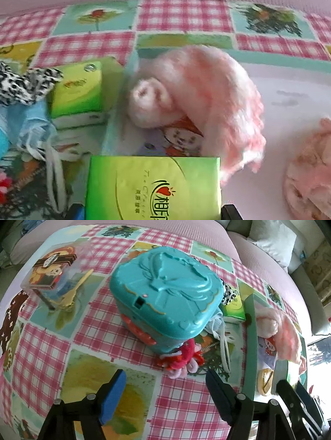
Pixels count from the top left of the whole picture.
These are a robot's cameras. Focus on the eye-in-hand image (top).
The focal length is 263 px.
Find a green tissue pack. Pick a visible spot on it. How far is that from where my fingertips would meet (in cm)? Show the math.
Where the fingertips would meet: at (152, 211), depth ≈ 12.9 cm
Green tissue pack: at (153, 206), depth ≈ 11.1 cm
Ahead = object depth - fingertip depth = 11.1 - 12.9 = -1.8 cm
Right of the fingertips ≈ 0.0 cm
Down from the fingertips ≈ -0.8 cm
Distance = √(ahead² + right² + down²) = √((-1.8)² + 0.0² + (-0.8)²) = 2.0 cm
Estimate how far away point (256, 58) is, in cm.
22.7
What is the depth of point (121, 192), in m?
0.114
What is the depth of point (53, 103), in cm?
22.2
